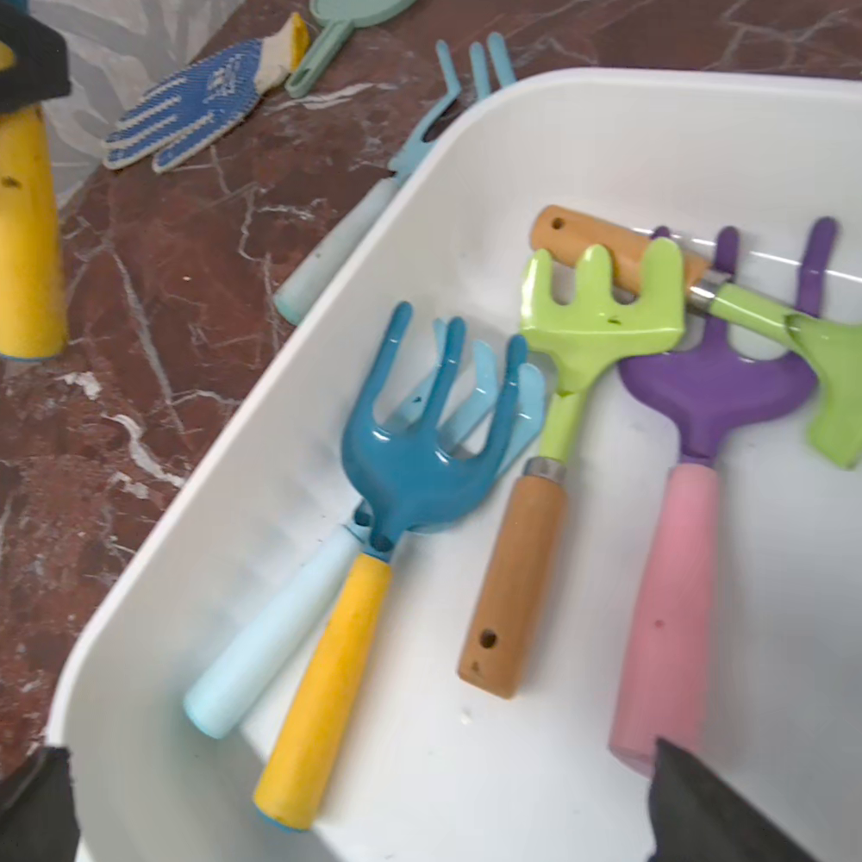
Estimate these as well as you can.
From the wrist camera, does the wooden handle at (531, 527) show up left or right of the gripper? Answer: Pretty sure it's right.
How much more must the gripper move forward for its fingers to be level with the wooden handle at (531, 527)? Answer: Still 12.7 centimetres.
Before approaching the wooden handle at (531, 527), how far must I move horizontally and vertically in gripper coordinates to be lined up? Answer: The gripper should go 6.7 centimetres to the right and 4.2 centimetres down.
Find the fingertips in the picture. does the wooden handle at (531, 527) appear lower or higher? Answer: The wooden handle at (531, 527) is higher in the picture.
